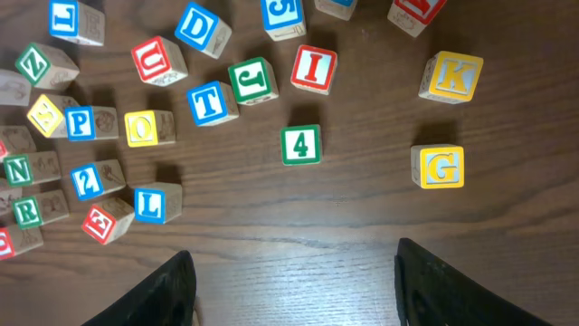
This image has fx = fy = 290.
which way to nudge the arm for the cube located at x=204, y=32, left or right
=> left
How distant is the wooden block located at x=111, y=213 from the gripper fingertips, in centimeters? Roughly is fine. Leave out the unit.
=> 24
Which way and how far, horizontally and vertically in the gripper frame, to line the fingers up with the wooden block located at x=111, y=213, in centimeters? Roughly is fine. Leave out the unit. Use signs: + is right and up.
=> [-17, -9]
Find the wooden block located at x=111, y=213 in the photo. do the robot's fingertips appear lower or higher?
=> lower
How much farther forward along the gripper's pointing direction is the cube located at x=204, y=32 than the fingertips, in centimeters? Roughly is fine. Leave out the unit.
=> 18
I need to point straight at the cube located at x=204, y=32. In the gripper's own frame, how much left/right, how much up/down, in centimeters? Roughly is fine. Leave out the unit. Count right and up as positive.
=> [-7, 7]
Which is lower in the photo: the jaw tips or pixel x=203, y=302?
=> pixel x=203, y=302
